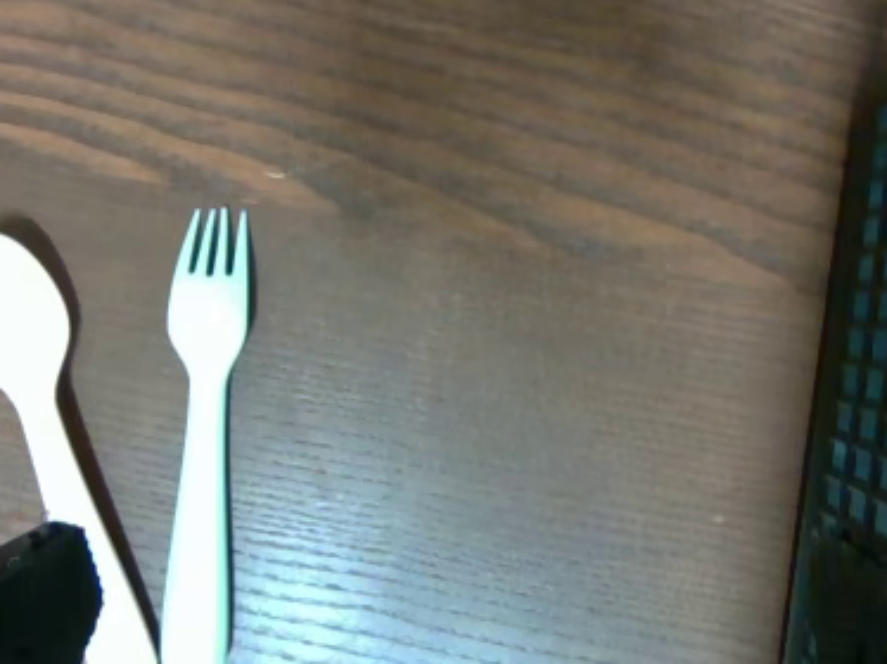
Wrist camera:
If I drag the white spoon at (x=15, y=309) straight away from the white handle at (x=193, y=650), which way does it move in the image, left or right?
left
Which side of the photo is the white handle at (x=193, y=650) on, left or right?
left
If a cursor that belongs on the white spoon at (x=15, y=309) sat on the white fork at (x=209, y=292) instead, which way would it be off, right or left?
right
Should a rope on the white fork at (x=209, y=292) be pulled rightwards to centre it in the frame?
yes
